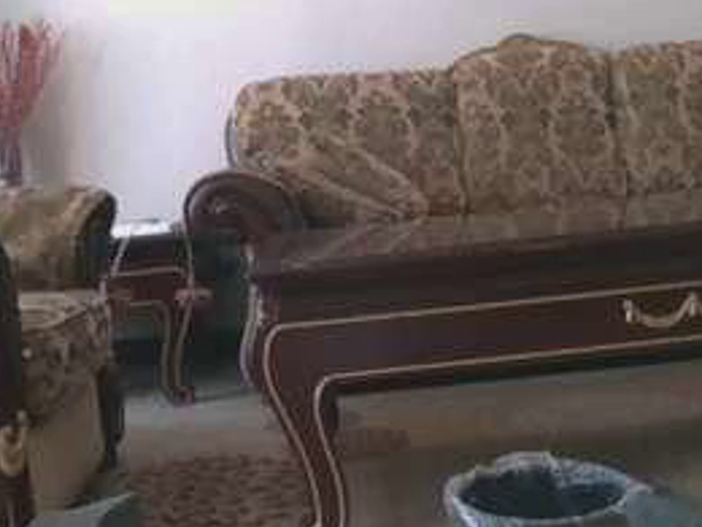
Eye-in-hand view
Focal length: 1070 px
The distance from the camera to the trash bin at 546,525 is 1.14 metres.
The depth of the spot at pixel 39,25 is 3.72 metres.
In the depth comparison of the spot at pixel 87,117 and the spot at pixel 444,447, the closer one is the spot at pixel 444,447.
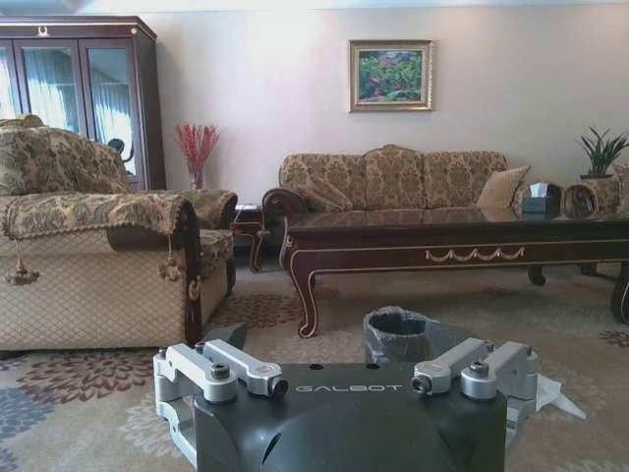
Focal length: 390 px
The distance from the camera to the spot at pixel 416,60 is 3.60 metres.
The depth of the white scrap at 553,394 is 1.19 metres.
In the depth comparison of the spot at pixel 325,61 and the spot at pixel 4,232, the closer one is the spot at pixel 4,232.
